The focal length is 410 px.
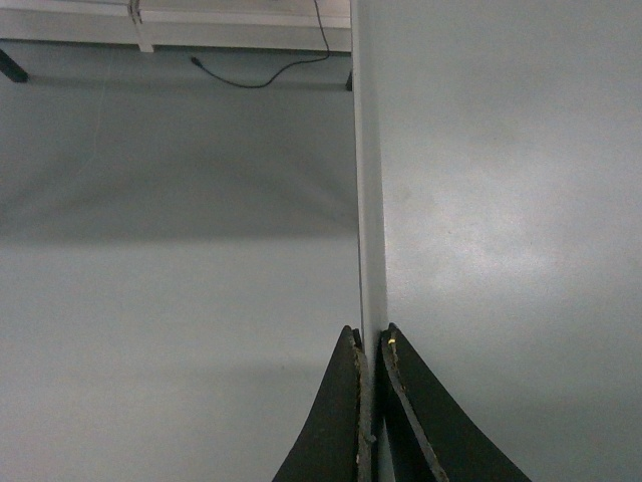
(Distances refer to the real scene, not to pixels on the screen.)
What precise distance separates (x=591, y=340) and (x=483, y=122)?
7.2 cm

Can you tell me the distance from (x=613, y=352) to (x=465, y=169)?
2.61 inches

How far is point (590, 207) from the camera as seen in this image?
0.403 feet

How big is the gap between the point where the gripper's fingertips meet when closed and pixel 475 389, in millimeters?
34

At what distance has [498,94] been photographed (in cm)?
13.1

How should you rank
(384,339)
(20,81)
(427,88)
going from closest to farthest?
1. (384,339)
2. (427,88)
3. (20,81)

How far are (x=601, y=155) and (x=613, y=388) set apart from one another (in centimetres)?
7.1

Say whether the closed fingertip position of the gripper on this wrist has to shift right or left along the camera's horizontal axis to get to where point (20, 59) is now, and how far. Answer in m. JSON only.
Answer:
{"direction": "left", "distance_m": 0.952}

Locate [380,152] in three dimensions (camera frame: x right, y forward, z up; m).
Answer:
(0.015, 0.124, 0.029)

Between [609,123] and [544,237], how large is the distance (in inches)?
1.98

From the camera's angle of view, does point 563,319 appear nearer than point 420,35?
Yes

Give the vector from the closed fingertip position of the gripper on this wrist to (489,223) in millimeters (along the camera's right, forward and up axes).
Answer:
(36, 14, 29)

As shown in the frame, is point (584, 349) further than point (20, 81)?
No

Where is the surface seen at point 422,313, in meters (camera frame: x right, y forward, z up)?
(0.025, 0.110, -0.018)

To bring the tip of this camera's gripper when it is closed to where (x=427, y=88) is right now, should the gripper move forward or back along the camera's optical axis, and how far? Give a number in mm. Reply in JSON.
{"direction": "forward", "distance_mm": 31}

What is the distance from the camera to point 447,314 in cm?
10.9

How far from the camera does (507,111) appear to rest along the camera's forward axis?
129 millimetres

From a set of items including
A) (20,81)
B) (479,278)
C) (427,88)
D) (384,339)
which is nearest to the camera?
(384,339)

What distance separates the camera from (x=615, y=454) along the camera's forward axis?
10.4 cm

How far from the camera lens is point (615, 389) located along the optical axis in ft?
0.362

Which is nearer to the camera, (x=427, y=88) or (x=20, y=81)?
(x=427, y=88)

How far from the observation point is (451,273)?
0.111 metres

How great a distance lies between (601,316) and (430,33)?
0.341ft

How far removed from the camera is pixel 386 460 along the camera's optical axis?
8.9 centimetres

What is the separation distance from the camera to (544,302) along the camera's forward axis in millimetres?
112

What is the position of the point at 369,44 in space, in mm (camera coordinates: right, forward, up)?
(12, 130, 65)
